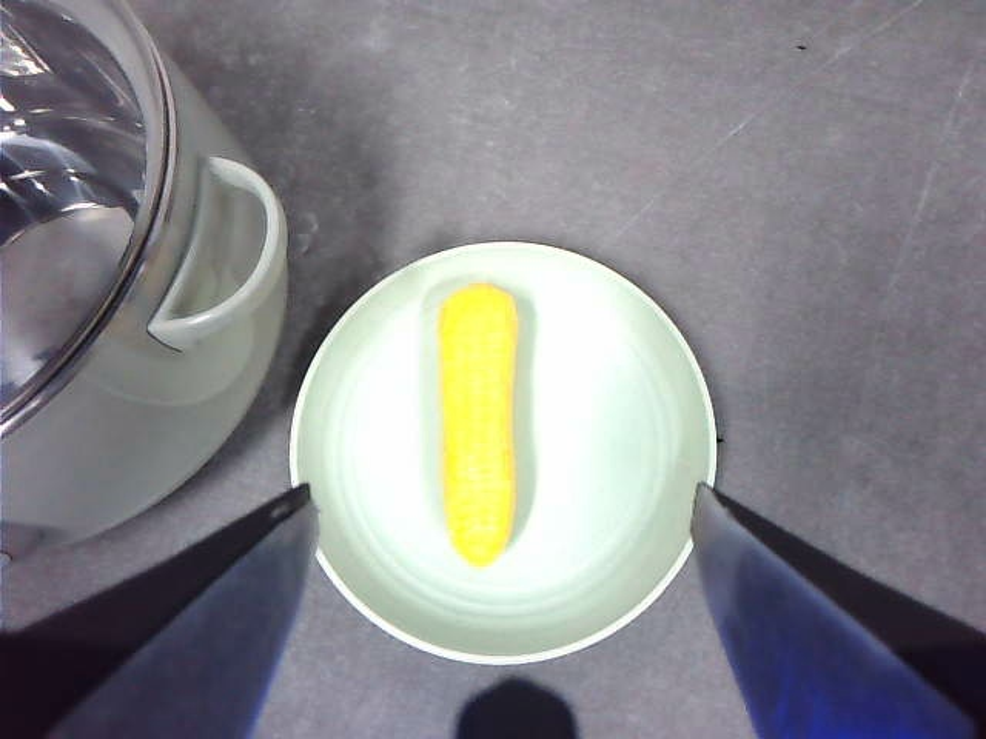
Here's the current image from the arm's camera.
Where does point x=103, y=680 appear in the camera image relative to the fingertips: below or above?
below
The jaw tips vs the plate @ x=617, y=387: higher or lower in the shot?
lower
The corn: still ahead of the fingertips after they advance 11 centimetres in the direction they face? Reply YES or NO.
YES
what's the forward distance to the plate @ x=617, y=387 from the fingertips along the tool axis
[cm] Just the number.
21.0
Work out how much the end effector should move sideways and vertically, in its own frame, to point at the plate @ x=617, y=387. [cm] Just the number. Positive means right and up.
(5.8, -6.5)
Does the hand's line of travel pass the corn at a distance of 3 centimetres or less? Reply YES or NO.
NO
